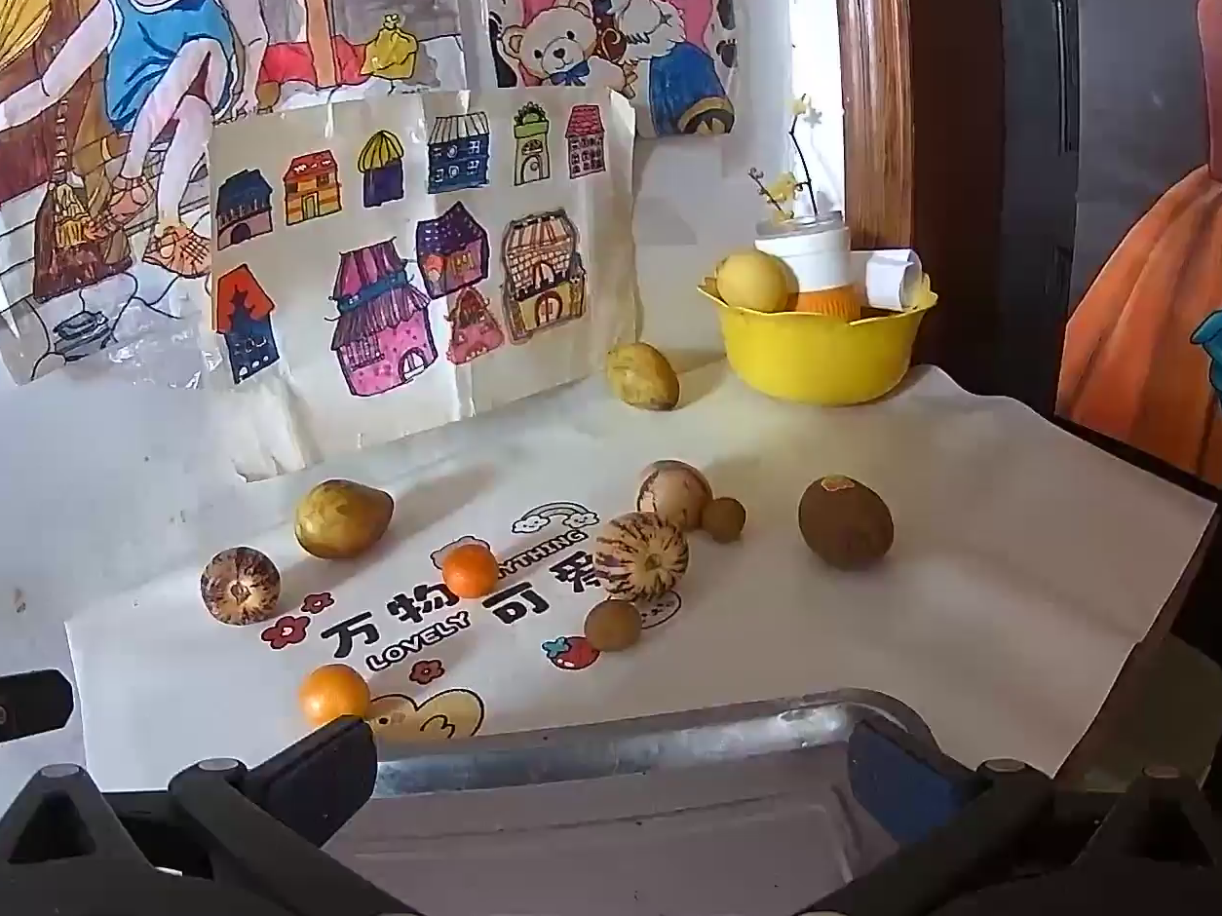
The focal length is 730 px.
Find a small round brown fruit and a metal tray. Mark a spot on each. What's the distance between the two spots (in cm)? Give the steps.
Small round brown fruit: pixel (849, 528), depth ~ 40.8 cm
Metal tray: pixel (719, 810), depth ~ 29.3 cm
Difference in the image plane ~ 15.3 cm
Depth difference = 40.8 - 29.3 = 11.5 cm
Straight-line distance = sqrt(difference in the image plane**2 + depth difference**2) = sqrt(15.3**2 + 11.5**2) = 19.1 cm
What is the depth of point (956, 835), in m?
0.067
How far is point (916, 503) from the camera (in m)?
0.484
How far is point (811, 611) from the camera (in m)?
0.403
